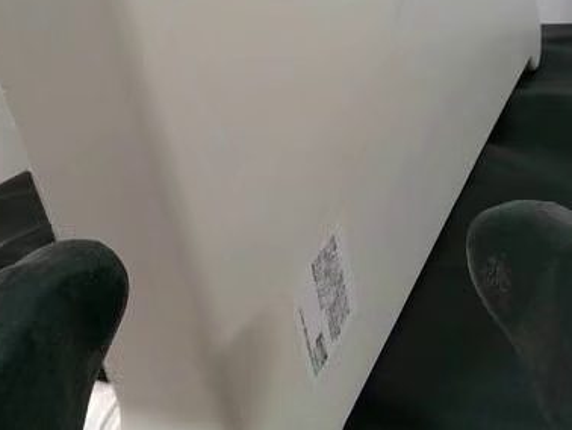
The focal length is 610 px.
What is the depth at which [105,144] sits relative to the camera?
0.122 metres

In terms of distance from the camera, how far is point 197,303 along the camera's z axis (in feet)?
0.434

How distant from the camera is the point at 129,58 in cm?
11.3

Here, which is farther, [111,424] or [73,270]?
[111,424]

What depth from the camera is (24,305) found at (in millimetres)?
72

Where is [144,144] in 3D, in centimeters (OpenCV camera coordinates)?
(-2.8, -1.4, 11.9)

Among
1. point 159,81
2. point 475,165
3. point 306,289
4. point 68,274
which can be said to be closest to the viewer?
point 68,274

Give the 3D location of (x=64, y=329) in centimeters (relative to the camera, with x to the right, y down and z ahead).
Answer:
(-2.8, 1.4, 7.6)

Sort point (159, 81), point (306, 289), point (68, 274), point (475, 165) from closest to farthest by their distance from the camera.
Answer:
1. point (68, 274)
2. point (159, 81)
3. point (306, 289)
4. point (475, 165)

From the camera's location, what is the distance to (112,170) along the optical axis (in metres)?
0.124

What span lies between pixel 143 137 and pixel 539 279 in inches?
2.92

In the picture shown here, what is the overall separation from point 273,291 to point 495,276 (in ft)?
0.225

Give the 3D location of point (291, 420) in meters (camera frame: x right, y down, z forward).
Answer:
(0.001, 0.055, 0.167)

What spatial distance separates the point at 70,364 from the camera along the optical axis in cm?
7.8

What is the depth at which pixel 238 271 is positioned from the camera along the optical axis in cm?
14.5

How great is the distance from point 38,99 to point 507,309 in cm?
9.6

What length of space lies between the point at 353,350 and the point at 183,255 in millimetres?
88

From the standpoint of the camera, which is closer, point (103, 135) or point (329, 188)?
point (103, 135)

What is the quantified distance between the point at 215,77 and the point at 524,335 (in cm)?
8.0

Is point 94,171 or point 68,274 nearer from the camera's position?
point 68,274

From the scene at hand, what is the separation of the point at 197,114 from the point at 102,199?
2.7cm

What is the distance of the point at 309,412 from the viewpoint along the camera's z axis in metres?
0.175

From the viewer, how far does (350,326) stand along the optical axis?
0.193 metres
